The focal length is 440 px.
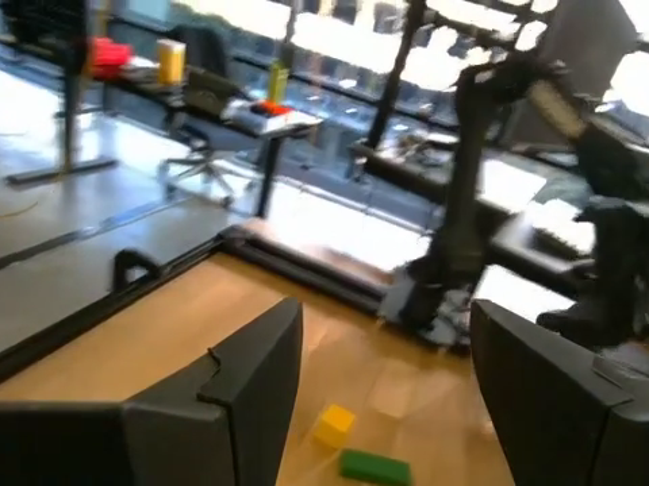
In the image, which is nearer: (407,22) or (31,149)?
(407,22)

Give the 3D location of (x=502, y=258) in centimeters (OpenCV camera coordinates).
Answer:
(41.6, 3.6, 100.0)

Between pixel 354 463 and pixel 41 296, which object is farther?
pixel 41 296

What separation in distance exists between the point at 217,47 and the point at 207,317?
2998mm

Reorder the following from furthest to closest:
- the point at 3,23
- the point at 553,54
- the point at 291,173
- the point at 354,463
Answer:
1. the point at 291,173
2. the point at 3,23
3. the point at 553,54
4. the point at 354,463

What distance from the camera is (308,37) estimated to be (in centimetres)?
339.6

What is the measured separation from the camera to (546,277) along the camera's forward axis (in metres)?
0.957

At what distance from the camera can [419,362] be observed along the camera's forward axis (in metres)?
0.652

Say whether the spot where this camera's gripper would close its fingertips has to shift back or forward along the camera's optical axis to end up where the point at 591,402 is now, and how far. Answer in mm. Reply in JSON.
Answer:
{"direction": "back", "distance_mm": 51}

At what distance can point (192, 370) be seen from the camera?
0.070 m

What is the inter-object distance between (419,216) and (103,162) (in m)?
2.431

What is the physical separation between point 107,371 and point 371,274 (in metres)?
0.473

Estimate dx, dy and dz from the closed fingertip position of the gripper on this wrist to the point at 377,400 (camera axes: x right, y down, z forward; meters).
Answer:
(0.054, 0.183, 0.449)

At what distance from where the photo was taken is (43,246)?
2191 millimetres

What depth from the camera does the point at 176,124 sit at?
3.084 m

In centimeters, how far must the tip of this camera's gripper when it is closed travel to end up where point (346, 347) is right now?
54.7

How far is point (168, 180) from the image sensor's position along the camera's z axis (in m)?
3.246

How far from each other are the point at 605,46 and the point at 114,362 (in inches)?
45.93

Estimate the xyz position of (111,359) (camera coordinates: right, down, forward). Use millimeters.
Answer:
(-244, 135, 510)

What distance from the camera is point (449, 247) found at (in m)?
0.645

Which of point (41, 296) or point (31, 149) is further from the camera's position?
point (31, 149)

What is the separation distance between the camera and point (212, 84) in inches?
79.95

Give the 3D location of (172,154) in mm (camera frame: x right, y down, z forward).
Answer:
(-1265, -738, 3707)

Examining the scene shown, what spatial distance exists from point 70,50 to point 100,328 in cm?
207.9

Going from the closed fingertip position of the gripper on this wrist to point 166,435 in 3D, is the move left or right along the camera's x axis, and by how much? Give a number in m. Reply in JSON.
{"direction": "left", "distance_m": 0.031}

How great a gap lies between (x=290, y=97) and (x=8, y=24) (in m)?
1.879

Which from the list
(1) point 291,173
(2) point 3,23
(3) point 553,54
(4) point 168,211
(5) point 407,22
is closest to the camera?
(3) point 553,54
